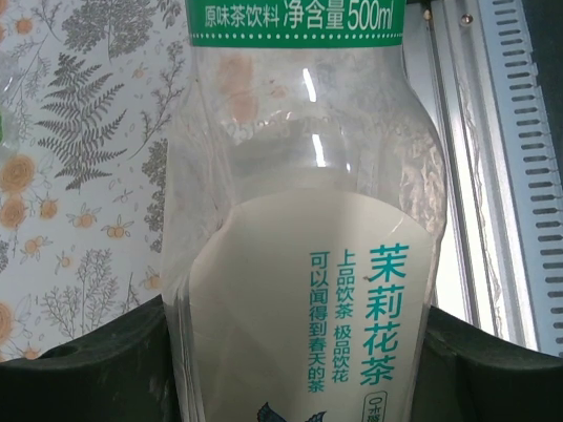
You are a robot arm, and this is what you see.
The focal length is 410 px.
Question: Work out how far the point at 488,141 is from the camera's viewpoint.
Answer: 34.6 cm

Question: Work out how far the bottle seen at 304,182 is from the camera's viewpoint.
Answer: 6.4 cm

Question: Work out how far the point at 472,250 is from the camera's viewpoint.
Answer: 32.6 cm

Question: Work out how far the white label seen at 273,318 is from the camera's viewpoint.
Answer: 7.0 cm

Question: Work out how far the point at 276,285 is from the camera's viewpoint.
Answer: 6.7 cm

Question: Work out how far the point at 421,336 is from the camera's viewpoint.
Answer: 7.8 cm

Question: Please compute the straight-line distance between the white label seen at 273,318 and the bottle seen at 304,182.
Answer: 2.4 cm

